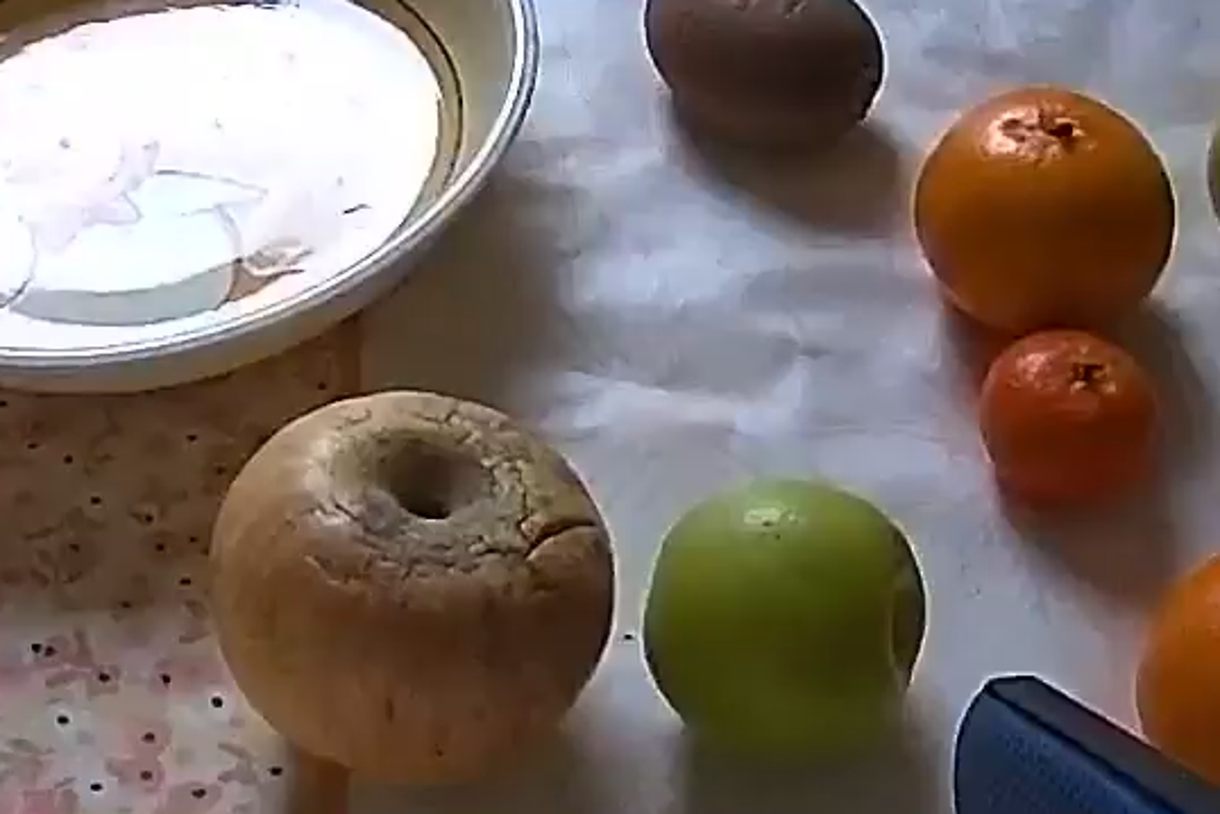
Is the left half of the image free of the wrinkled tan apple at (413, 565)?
no

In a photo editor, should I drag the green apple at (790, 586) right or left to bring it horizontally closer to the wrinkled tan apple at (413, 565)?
left

